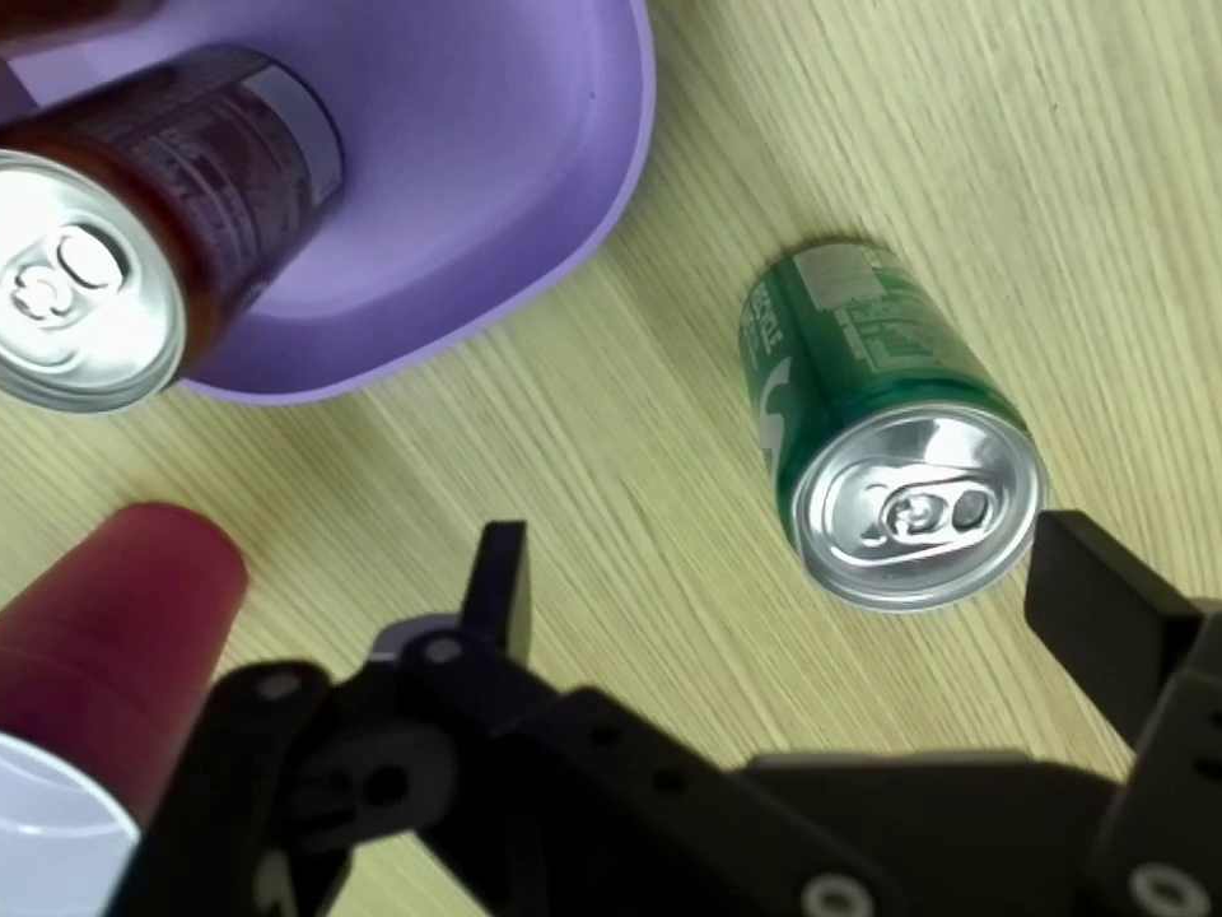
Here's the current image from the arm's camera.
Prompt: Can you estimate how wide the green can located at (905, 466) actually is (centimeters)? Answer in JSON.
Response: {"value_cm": 5.1}

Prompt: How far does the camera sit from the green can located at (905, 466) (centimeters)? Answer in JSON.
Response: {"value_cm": 19.4}

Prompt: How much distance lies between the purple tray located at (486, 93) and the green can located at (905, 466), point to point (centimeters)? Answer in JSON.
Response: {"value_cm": 15.2}

